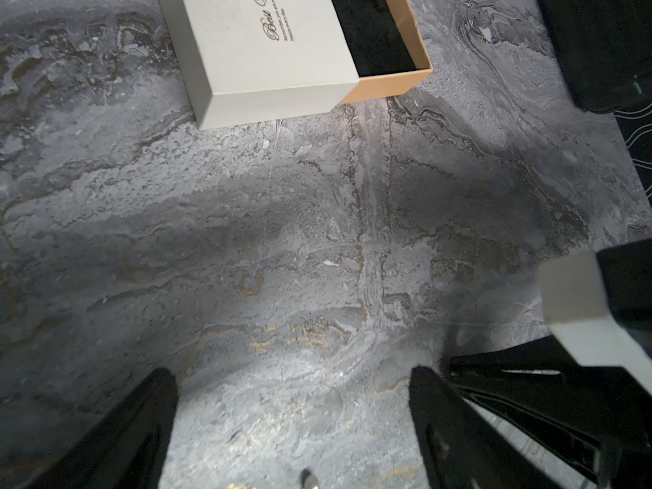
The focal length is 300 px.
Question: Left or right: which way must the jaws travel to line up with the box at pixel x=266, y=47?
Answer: left

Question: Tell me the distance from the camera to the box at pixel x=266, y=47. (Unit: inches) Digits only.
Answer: 6.0

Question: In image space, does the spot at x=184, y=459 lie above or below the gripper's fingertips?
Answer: below

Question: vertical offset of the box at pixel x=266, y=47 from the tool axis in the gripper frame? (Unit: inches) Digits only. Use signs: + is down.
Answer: -3.6

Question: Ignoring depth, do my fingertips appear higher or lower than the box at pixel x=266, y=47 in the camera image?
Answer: lower

